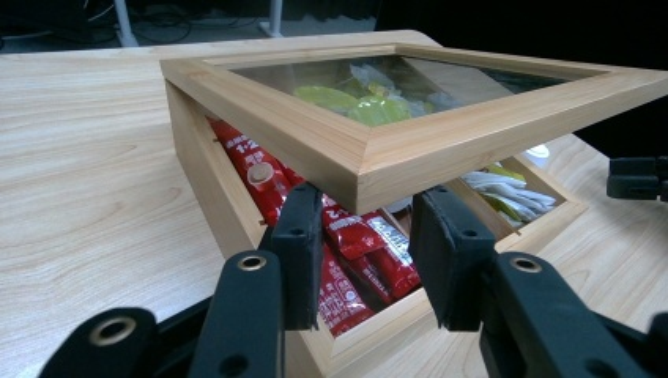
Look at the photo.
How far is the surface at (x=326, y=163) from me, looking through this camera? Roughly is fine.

About 0.09 metres.

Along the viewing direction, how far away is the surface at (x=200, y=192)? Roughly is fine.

It's 0.25 metres away.

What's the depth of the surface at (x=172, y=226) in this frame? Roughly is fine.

It's 0.25 metres away.

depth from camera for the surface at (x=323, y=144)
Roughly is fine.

0.09 metres.

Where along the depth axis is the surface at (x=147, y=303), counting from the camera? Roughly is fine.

Close to 0.21 metres.

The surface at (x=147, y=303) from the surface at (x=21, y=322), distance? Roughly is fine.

Looks like 0.06 metres.

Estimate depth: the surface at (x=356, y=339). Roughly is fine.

Roughly 0.15 metres.

